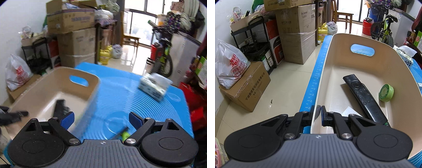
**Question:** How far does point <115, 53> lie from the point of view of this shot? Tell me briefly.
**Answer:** The range from the camera to point <115, 53> is 1613 millimeters.

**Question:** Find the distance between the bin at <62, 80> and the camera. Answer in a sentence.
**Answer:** From where the picture was taken, the bin at <62, 80> is about 366 millimeters away.

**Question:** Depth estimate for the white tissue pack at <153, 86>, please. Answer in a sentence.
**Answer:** The distance from the camera to the white tissue pack at <153, 86> comes out to 378 millimeters.

